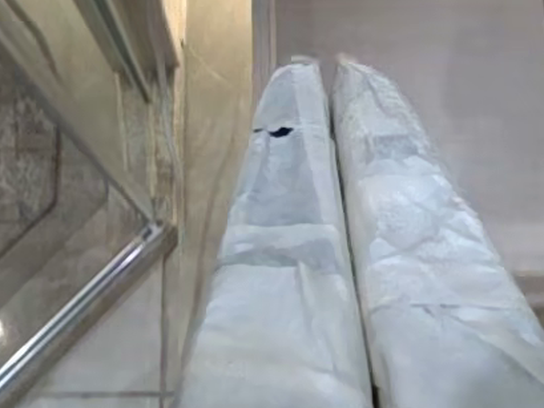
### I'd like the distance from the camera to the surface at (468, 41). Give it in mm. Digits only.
679

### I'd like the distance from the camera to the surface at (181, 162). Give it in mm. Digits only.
891

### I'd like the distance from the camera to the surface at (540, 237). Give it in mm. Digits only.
661

